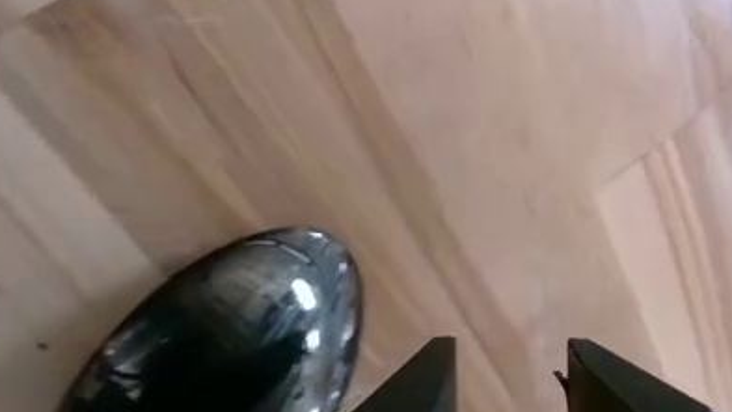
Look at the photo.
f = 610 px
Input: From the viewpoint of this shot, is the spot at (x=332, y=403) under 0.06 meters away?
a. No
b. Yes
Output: a
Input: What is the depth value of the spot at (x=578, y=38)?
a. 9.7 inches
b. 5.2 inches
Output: b
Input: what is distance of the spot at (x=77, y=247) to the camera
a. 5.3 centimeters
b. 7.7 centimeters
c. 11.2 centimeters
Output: c
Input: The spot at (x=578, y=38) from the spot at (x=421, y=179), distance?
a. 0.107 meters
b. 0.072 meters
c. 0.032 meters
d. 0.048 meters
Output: d
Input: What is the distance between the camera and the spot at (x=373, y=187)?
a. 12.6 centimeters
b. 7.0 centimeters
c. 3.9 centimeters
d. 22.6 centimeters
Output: a
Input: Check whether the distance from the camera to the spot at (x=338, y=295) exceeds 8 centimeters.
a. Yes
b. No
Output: a
